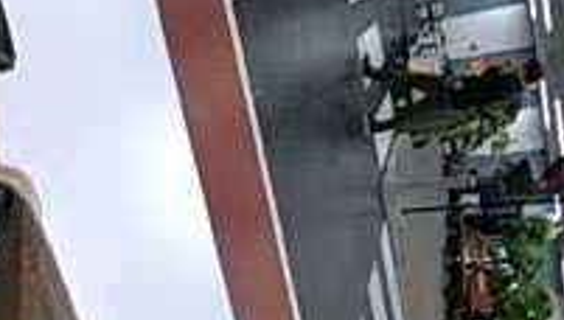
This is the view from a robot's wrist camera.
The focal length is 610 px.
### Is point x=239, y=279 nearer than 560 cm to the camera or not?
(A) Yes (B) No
A

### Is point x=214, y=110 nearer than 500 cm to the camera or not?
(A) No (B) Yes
B

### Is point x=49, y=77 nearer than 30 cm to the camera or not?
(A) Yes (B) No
B

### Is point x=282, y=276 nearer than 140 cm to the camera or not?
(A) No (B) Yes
A

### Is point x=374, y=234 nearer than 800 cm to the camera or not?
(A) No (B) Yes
B

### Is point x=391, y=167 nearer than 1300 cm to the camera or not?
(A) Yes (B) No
A

